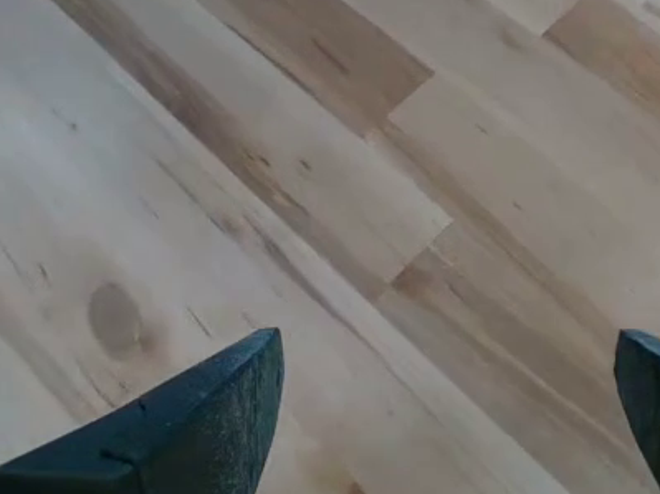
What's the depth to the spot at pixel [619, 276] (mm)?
Roughly 178 millimeters

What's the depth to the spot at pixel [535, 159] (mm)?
Roughly 198 millimeters

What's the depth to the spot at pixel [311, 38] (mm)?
Roughly 232 millimeters

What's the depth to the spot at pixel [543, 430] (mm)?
Roughly 164 millimeters

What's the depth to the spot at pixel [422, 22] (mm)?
Roughly 228 millimeters

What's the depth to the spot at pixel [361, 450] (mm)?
Roughly 170 millimeters

